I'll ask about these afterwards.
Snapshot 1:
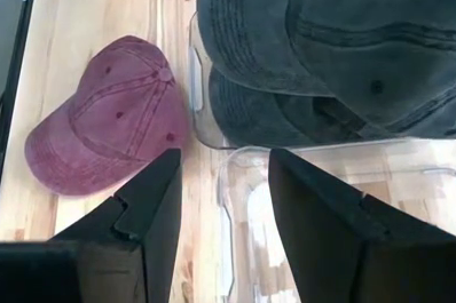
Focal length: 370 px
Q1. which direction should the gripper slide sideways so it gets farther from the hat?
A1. right

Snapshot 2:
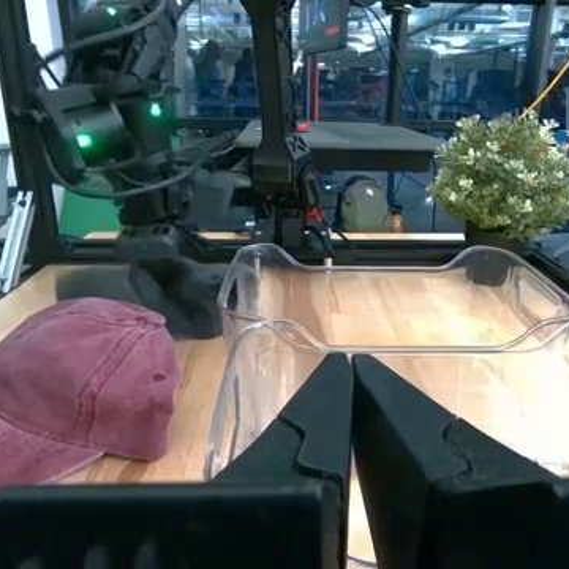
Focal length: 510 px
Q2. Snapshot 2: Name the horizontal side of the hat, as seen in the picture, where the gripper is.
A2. right

